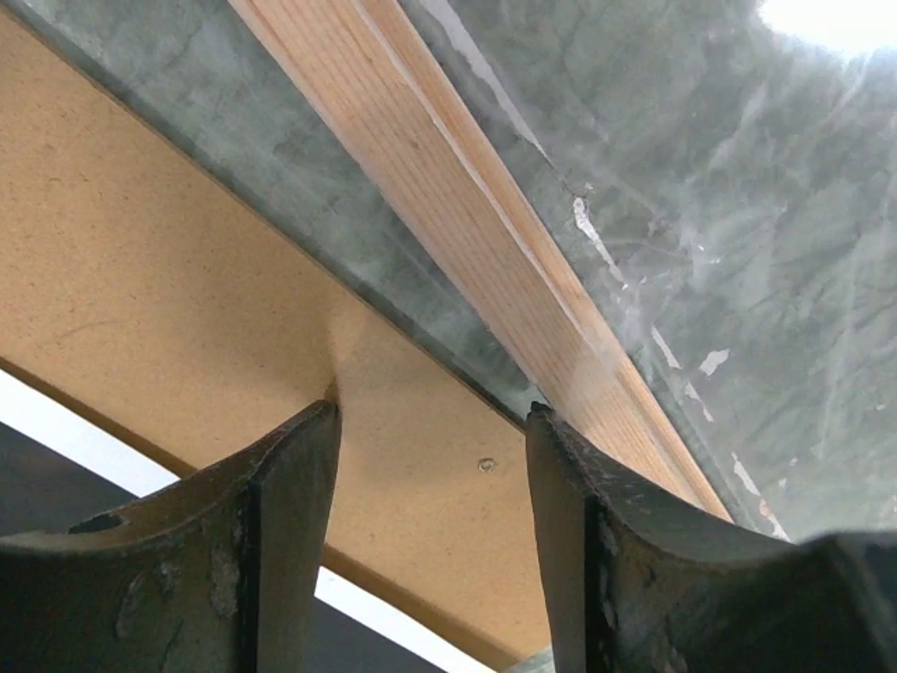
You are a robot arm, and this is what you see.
Is the pointing axis of your fingers within 0.04 metres of the brown backing board near column 53, row 234?
(A) No (B) Yes
A
I want to know how far the brown backing board near column 53, row 234 is from the camera.
(A) 0.124 metres (B) 0.065 metres
A
